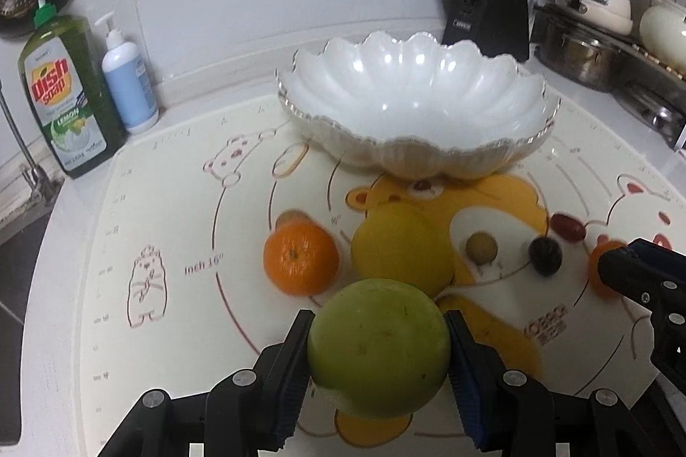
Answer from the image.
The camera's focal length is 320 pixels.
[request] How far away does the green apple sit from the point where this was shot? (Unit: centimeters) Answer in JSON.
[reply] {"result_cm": 8.6}
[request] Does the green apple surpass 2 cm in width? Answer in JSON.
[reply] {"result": true}
